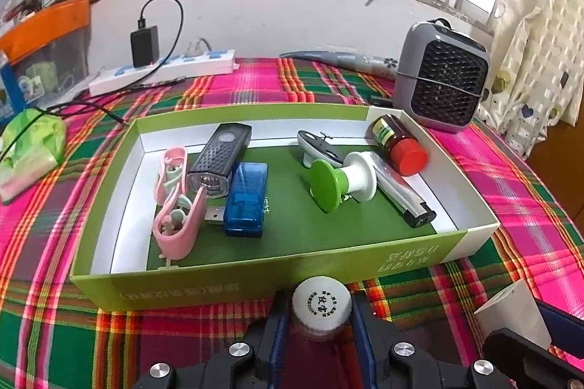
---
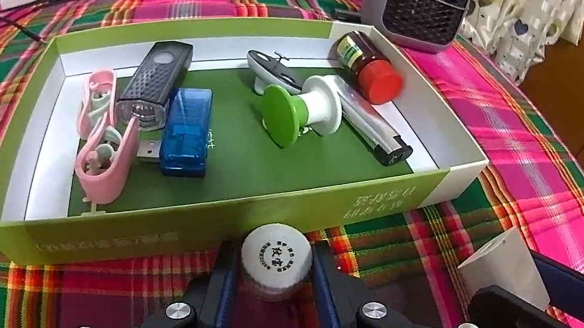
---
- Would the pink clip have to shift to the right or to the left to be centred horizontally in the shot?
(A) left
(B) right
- B
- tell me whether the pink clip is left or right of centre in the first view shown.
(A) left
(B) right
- A
